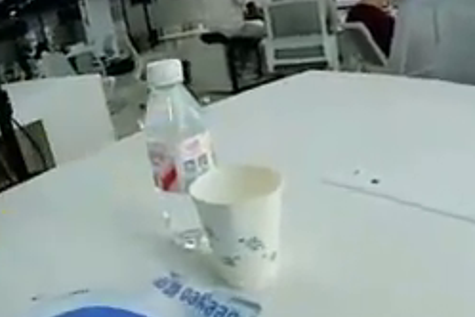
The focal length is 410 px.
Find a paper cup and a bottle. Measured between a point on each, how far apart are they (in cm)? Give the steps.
Paper cup: at (250, 218), depth ≈ 30.2 cm
Bottle: at (174, 132), depth ≈ 35.4 cm
Gap across the image ≈ 9.6 cm
Depth gap = 35.4 − 30.2 = 5.2 cm
Total distance = √(gap across the image² + depth gap²) = √(9.6² + 5.2²) = 10.9 cm
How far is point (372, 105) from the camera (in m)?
0.73
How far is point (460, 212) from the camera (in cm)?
36.3
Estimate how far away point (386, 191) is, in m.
0.43
